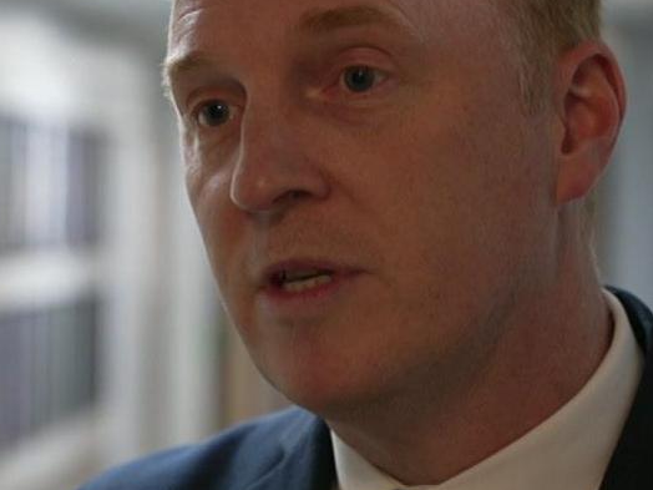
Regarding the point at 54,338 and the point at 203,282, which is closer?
the point at 54,338

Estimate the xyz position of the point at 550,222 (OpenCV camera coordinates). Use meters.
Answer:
(0.15, -0.01, 1.23)

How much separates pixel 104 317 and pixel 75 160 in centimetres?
84

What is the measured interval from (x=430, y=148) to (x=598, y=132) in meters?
0.18

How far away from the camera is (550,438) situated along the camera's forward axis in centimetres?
122

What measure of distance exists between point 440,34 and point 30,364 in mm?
5486

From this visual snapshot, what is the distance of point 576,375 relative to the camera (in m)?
1.25

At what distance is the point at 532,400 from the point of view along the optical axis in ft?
4.02

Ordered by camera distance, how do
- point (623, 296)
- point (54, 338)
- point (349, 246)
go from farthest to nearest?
point (54, 338) > point (623, 296) > point (349, 246)

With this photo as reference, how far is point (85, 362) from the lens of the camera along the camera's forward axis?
751 centimetres

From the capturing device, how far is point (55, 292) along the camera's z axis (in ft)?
22.8

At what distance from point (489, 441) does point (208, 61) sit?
31 centimetres

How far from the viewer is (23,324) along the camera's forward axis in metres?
6.39

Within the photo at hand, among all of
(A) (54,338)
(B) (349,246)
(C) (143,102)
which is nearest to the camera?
(B) (349,246)

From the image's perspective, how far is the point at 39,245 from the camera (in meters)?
6.66

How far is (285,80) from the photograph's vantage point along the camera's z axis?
3.75 feet

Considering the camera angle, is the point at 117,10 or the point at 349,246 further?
the point at 117,10

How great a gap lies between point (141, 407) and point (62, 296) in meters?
1.54

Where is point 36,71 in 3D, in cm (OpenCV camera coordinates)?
(-104, -62, 663)

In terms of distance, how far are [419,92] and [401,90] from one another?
0.01 m

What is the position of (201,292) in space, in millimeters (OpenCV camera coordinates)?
(-651, 246, 9600)

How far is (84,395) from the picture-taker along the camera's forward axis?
24.6ft
